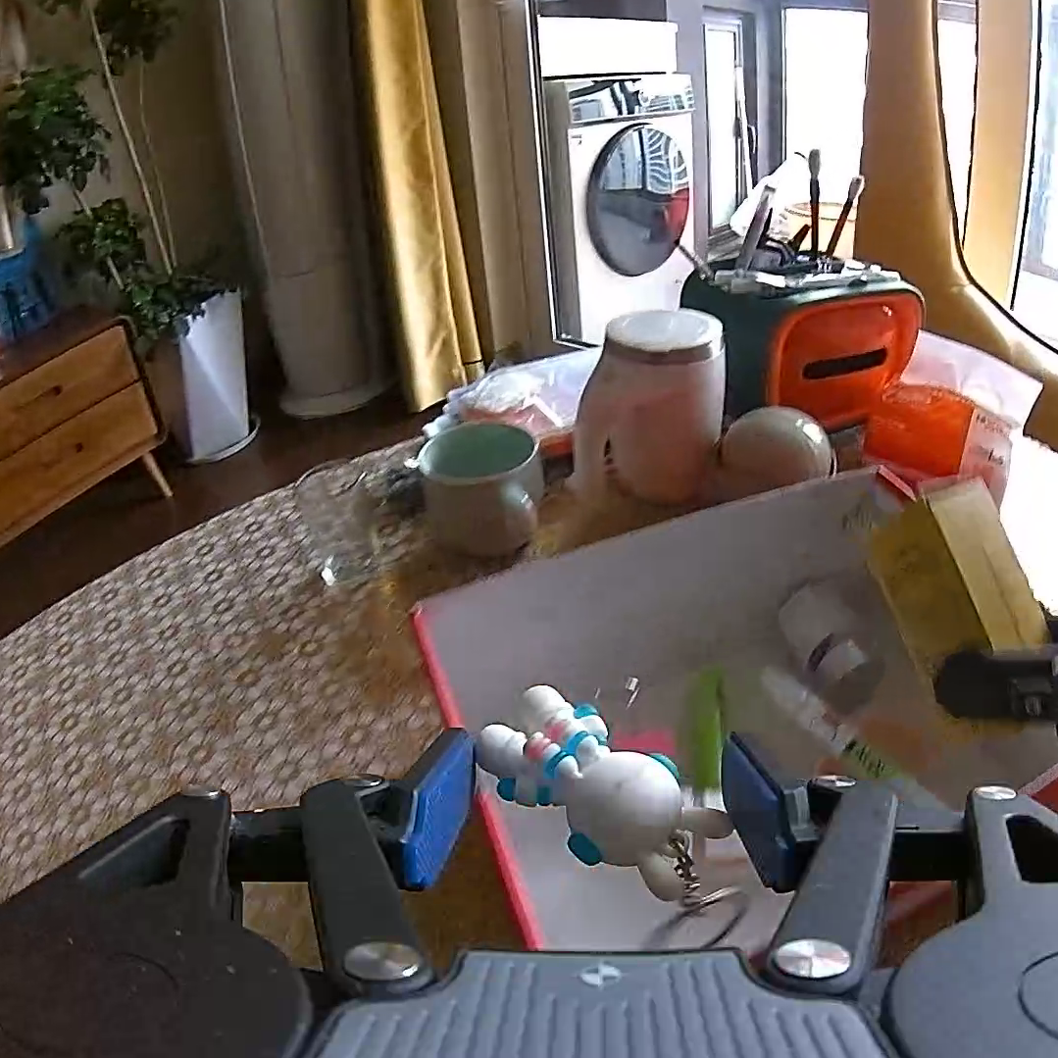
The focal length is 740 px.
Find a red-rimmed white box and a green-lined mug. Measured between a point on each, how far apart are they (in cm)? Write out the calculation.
Red-rimmed white box: at (607, 603), depth ≈ 38.1 cm
Green-lined mug: at (481, 490), depth ≈ 48.5 cm
Gap in the image plane ≈ 10.8 cm
Depth gap = 48.5 - 38.1 = 10.4 cm
Total distance = sqrt(gap in the image plane^2 + depth gap^2) = sqrt(10.8^2 + 10.4^2) = 15.0 cm
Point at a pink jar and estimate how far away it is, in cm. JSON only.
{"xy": [656, 407], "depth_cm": 51.3}
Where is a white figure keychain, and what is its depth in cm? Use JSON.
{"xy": [607, 784], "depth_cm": 13.8}
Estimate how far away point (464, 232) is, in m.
1.631
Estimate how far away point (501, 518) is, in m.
0.497
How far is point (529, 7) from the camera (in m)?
1.254
